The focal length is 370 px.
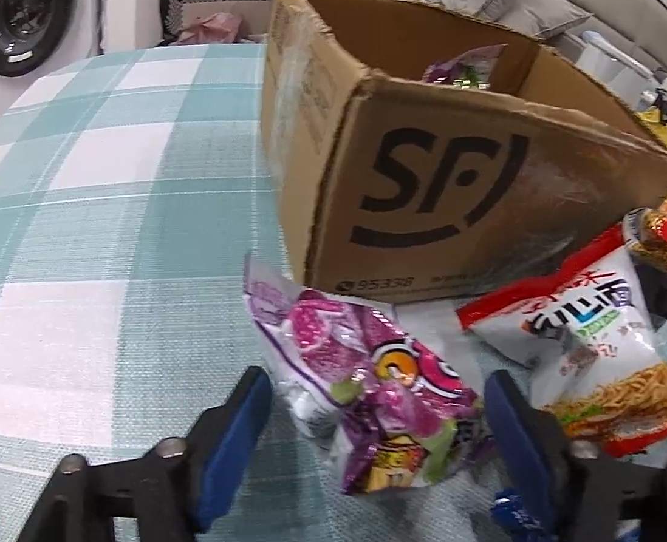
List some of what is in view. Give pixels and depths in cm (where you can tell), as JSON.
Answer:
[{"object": "open cardboard box", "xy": [449, 198], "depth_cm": 12.2}, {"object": "purple snack bag", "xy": [382, 399]}, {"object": "blue packet", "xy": [522, 520]}, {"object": "table", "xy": [84, 198], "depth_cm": 19.5}, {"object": "washing machine", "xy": [17, 16]}]

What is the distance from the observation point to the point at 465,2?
4.093 feet

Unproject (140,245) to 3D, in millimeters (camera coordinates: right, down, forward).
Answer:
(-103, -14, 180)

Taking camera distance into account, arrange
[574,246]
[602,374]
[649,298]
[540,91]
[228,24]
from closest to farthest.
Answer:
[602,374] → [649,298] → [574,246] → [540,91] → [228,24]

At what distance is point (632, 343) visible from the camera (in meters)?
0.104

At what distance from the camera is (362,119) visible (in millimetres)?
92

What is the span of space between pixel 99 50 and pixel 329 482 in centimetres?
163.3

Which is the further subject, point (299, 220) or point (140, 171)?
point (140, 171)

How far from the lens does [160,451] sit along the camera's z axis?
7.2cm

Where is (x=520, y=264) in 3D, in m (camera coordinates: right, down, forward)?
(0.092, -0.004, 0.169)

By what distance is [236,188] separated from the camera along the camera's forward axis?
0.220 m

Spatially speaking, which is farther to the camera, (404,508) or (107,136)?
(107,136)

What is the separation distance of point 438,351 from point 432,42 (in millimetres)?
214

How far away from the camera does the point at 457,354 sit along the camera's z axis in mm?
168

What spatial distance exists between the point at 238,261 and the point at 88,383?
9.5cm

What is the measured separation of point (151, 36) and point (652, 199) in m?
1.903

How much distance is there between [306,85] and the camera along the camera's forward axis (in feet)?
0.430

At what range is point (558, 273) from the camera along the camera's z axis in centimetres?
14.7
